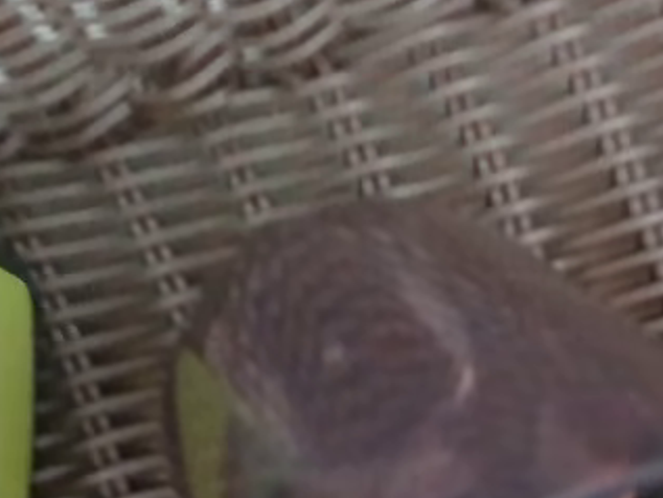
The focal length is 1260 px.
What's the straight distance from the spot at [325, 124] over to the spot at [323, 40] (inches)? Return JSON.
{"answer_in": 0.6}
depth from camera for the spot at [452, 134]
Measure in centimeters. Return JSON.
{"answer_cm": 22.5}
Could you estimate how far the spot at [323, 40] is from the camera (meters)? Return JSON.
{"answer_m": 0.225}
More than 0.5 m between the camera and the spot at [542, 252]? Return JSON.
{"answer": false}
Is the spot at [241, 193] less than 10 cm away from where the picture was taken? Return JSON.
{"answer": false}
